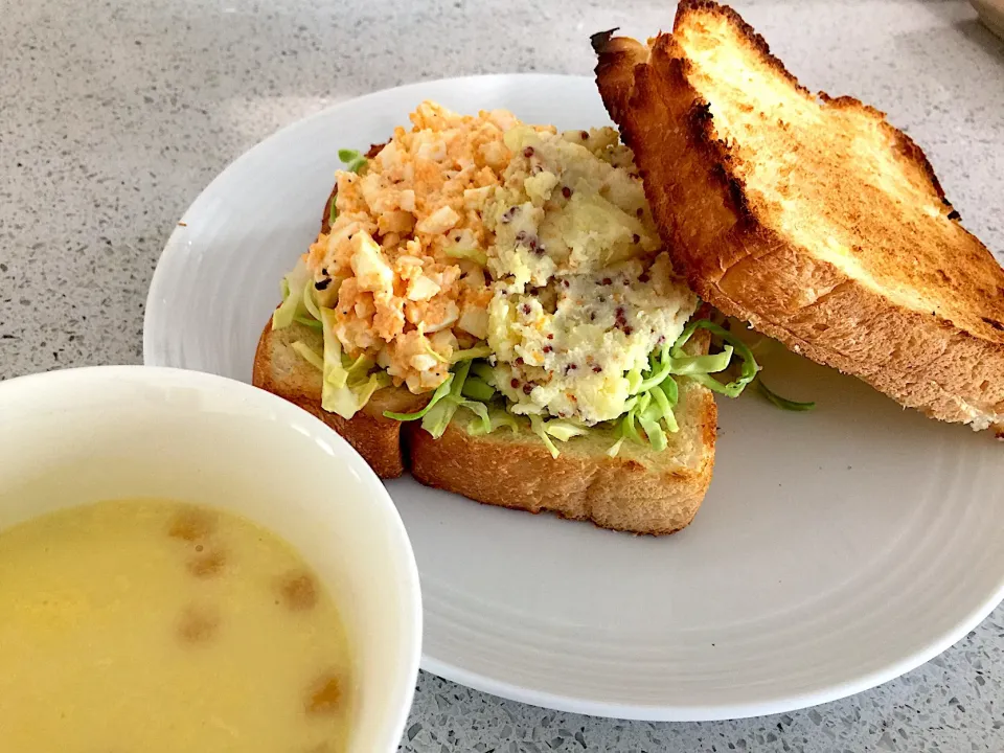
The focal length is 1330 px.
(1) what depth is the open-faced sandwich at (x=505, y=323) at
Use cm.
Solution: 35.5
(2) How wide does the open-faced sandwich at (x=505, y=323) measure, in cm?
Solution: 12.5
